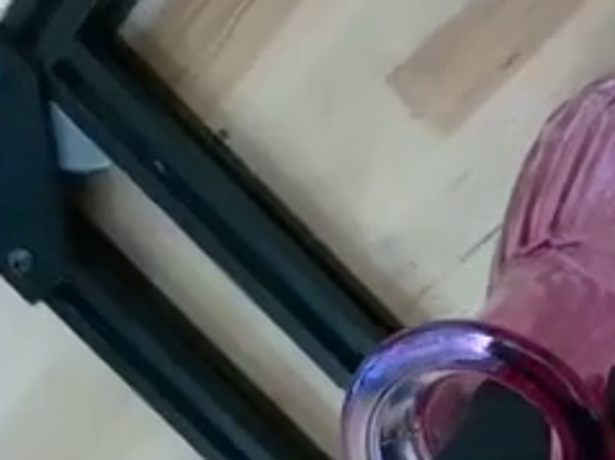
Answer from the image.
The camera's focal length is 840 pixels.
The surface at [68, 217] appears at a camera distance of 0.278 m.
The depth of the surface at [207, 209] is 0.256 m.
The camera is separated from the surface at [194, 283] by 0.281 m.
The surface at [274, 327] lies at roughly 0.274 m from the camera.
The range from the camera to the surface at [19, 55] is 0.257 m.
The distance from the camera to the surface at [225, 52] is 0.260 m.
